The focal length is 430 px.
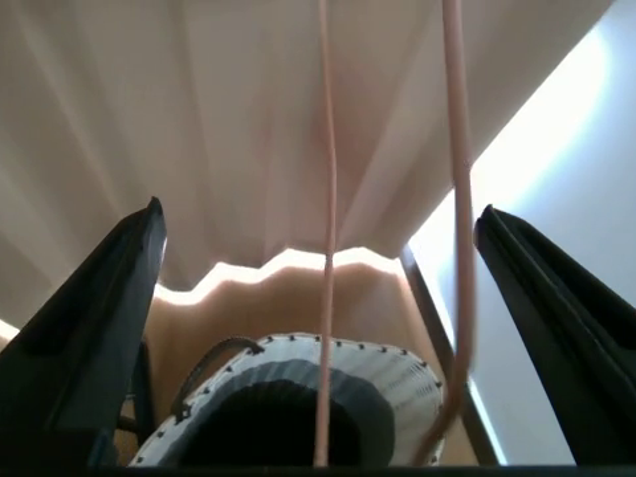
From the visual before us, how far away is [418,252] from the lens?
122.7 cm

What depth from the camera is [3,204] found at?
59.7 cm

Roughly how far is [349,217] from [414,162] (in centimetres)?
21.1

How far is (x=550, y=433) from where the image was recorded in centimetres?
83.4

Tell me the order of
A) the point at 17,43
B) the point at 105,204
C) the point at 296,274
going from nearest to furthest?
the point at 17,43 < the point at 105,204 < the point at 296,274

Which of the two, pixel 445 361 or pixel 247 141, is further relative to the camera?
pixel 445 361

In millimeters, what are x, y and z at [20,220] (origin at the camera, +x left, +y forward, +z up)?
(471, 643, 29)

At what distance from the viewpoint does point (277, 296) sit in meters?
1.134

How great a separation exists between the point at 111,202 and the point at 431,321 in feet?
2.847

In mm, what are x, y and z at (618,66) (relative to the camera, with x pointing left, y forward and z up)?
(-411, 601, 236)

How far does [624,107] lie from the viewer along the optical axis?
1.994 feet

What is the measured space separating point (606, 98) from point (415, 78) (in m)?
0.268

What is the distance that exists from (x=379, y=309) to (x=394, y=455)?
1.619 ft

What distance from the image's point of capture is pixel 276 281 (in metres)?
1.154

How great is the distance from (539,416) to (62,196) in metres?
0.951

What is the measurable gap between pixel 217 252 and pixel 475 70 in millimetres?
647

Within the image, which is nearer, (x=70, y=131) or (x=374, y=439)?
(x=70, y=131)

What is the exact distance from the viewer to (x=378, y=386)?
2.466ft

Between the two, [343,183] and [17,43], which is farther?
[343,183]

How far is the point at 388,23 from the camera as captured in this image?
549 mm

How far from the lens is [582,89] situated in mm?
654

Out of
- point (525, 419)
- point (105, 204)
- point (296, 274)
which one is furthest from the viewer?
point (296, 274)

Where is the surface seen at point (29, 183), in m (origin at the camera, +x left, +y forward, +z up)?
(0.410, 0.579, 0.079)
